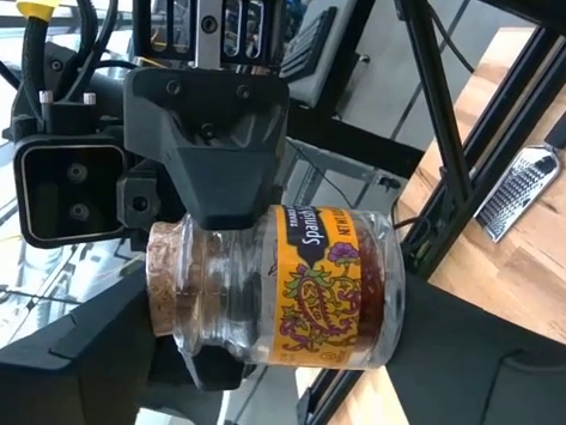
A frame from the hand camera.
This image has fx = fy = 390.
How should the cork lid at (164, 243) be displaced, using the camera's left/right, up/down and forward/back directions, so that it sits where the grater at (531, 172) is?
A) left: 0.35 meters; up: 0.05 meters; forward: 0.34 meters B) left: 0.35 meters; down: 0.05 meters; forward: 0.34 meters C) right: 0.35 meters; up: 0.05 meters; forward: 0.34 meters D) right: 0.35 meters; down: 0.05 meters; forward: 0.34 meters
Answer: C
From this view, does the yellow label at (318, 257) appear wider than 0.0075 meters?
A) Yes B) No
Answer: A
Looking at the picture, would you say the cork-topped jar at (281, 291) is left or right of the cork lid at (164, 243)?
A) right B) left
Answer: A
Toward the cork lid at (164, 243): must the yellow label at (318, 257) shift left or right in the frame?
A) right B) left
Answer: B
